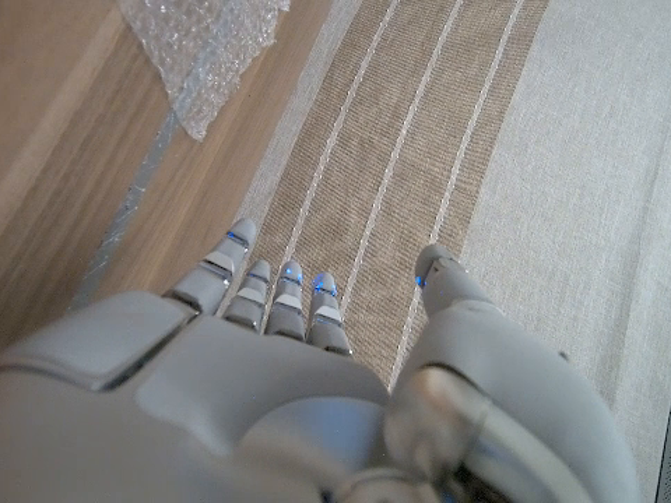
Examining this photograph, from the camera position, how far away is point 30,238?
0.148 meters

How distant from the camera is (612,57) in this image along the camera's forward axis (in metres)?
0.651

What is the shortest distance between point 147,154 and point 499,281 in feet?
1.736

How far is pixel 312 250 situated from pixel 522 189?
1.286 feet

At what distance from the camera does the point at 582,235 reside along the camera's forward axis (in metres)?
0.574

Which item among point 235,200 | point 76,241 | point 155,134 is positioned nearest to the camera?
point 76,241

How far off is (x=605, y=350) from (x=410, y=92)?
0.538 meters

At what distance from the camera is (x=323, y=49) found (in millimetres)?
549

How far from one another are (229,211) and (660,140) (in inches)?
32.79

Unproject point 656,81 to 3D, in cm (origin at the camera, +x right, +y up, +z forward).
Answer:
(65.2, 31.8, 66.0)

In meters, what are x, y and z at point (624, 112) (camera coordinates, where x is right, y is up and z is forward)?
(0.567, 0.252, 0.634)

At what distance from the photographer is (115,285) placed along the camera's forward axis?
0.234 meters

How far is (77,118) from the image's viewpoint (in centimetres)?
15.0

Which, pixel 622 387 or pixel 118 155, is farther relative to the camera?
pixel 622 387

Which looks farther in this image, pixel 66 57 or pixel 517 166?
pixel 517 166

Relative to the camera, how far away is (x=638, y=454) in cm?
52.8

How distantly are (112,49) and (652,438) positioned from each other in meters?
0.853

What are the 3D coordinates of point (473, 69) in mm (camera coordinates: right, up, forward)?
(253, 310, 591)

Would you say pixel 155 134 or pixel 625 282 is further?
pixel 625 282

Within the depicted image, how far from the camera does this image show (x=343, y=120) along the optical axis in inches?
20.95

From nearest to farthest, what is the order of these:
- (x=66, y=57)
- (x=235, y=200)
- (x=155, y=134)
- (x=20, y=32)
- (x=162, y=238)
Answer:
(x=20, y=32) < (x=66, y=57) < (x=155, y=134) < (x=162, y=238) < (x=235, y=200)

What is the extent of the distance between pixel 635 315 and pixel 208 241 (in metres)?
0.734

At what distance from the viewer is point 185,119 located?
9.40 inches
